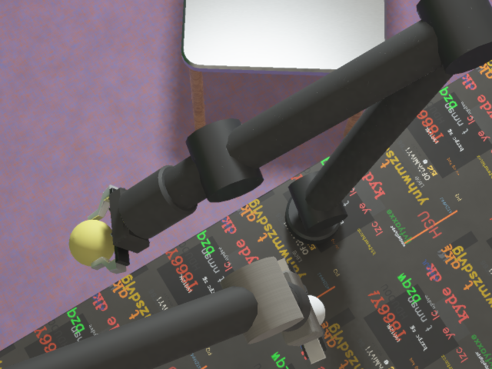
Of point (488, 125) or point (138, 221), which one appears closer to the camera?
point (138, 221)

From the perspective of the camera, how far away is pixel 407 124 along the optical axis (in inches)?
45.07

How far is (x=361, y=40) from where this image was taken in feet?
7.047

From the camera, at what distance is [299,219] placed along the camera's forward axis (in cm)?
152.2

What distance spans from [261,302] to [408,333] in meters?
0.670

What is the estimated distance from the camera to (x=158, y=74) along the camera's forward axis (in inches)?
102.83

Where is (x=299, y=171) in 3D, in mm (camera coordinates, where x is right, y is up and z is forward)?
(135, 32, 2545)

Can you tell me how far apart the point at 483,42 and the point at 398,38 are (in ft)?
0.290

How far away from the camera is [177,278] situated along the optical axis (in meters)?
1.529

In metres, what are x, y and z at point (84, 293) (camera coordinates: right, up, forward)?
(-0.395, -0.265, 2.450)

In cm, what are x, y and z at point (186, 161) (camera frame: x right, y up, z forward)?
(-6.6, 2.6, 111.5)

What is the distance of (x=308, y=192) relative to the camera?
142.3cm

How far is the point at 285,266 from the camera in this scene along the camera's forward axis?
110.0 cm

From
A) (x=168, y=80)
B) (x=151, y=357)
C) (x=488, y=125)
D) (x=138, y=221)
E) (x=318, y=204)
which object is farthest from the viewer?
(x=168, y=80)

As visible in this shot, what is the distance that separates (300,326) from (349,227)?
1.793 ft

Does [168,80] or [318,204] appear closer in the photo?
[318,204]

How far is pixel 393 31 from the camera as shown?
104.62 inches

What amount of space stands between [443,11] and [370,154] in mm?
302

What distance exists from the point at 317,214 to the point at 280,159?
112.9 cm

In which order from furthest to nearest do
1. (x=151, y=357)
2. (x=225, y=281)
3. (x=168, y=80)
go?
(x=168, y=80) → (x=225, y=281) → (x=151, y=357)

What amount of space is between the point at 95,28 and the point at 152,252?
24.53 inches

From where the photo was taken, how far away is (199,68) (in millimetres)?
2130
